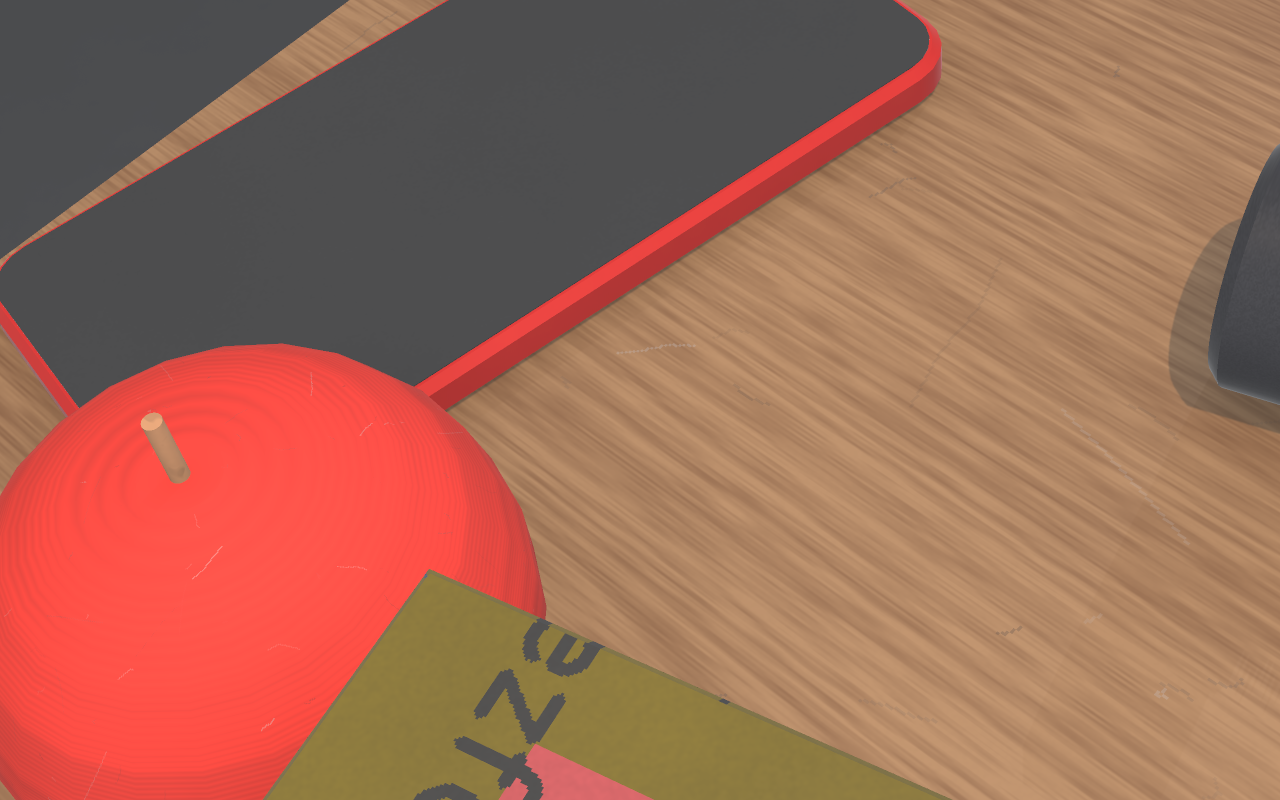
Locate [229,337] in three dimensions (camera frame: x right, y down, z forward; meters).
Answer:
(-0.065, -0.010, 0.330)

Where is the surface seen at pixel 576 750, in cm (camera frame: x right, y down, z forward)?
(-0.6, 3.3, 19.4)

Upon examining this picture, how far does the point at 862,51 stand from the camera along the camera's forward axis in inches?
13.80

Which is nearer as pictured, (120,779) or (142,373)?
(120,779)

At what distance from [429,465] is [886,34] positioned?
0.143 metres

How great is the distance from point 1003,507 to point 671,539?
0.049m

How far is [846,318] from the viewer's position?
1.069ft

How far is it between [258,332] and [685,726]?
0.156m

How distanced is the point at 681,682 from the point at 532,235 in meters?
0.149

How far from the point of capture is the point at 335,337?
0.327 meters

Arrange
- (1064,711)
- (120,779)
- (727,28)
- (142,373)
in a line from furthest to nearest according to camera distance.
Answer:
1. (727,28)
2. (1064,711)
3. (142,373)
4. (120,779)

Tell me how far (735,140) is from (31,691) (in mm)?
156

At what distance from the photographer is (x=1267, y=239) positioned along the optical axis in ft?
0.915

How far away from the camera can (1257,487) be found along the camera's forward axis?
0.297 meters

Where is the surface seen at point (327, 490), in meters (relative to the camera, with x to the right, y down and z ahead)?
(-0.036, 0.010, 0.238)

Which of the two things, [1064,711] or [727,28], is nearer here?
[1064,711]

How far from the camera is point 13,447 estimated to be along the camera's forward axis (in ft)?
1.092

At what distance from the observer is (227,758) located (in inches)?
9.06

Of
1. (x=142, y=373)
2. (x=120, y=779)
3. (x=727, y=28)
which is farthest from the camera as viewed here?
(x=727, y=28)

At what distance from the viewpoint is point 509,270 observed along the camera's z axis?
1.085 ft

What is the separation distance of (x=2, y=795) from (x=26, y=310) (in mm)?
85

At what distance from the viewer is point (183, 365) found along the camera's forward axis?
0.838ft
